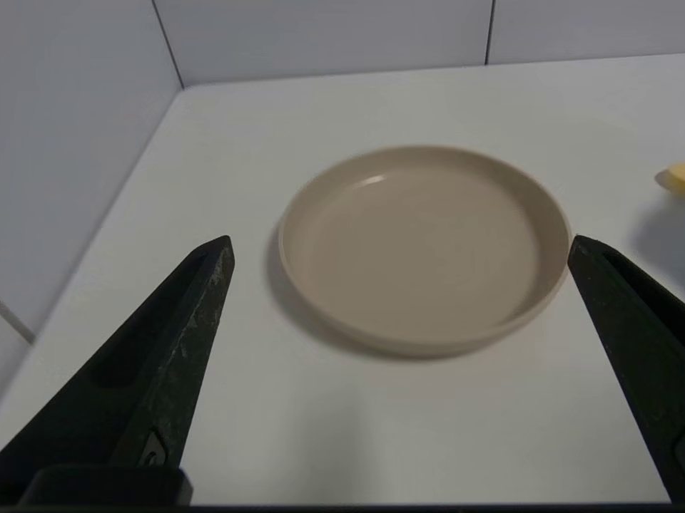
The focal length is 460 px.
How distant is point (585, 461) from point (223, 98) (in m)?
0.52

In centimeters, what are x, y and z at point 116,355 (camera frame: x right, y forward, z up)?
(-3.9, 8.1, -1.7)

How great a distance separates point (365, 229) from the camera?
14.67 inches

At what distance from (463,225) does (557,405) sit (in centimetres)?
15.3

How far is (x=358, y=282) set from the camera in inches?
13.31

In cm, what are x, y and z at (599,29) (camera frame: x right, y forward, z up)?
(30.8, 53.3, 27.2)

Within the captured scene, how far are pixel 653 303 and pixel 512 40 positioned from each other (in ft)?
1.81

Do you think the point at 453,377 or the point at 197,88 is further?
the point at 197,88

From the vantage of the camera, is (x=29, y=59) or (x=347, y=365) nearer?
(x=347, y=365)

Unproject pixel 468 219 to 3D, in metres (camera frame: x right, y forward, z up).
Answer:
(0.102, 0.369, 0.030)

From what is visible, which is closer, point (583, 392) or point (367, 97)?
point (583, 392)

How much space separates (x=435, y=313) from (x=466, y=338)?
42mm

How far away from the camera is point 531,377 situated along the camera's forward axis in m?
0.28

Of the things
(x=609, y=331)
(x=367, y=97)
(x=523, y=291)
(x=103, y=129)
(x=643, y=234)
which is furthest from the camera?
(x=367, y=97)

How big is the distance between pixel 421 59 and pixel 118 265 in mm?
423

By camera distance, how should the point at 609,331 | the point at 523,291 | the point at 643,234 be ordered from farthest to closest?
the point at 643,234
the point at 523,291
the point at 609,331

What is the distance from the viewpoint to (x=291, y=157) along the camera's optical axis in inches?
18.31

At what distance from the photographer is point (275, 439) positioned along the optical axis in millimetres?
269

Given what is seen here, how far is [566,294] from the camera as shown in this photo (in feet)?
1.03

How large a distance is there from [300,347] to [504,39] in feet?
1.51

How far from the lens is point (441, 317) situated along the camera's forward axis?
311 mm

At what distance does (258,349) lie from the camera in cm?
31.1

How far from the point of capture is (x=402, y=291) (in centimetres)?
33.0
